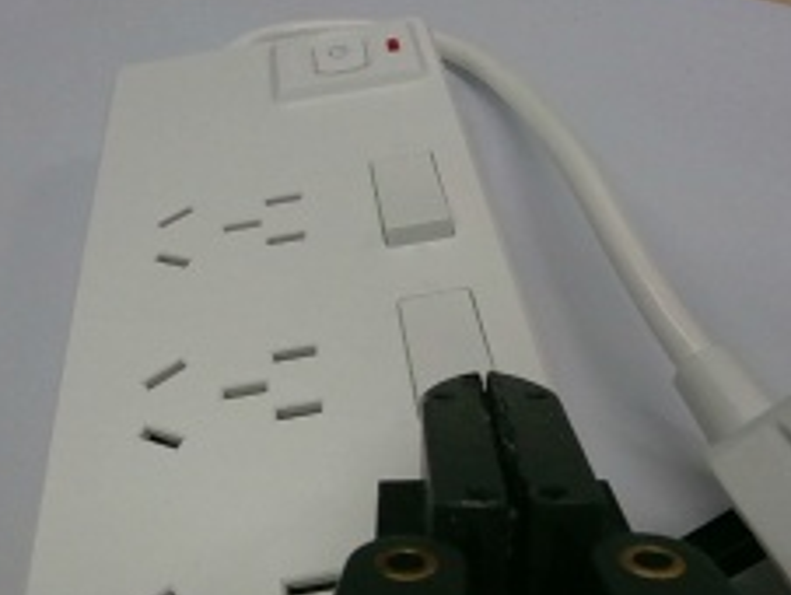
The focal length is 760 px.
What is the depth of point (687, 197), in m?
0.187
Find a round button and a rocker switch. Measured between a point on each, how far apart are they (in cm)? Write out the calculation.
Round button: pixel (337, 54), depth: about 19.1 cm
Rocker switch: pixel (442, 344), depth: about 13.1 cm
Gap in the image plane: about 8.1 cm
Depth gap = 19.1 - 13.1 = 6.0 cm
Straight-line distance = sqrt(gap in the image plane^2 + depth gap^2) = sqrt(8.1^2 + 6.0^2) = 10.1 cm
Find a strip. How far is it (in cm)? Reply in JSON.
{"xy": [204, 376], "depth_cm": 13.3}
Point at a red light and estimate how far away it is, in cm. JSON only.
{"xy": [393, 43], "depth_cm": 19.2}
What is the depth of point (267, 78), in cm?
19.2
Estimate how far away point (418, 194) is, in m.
0.155
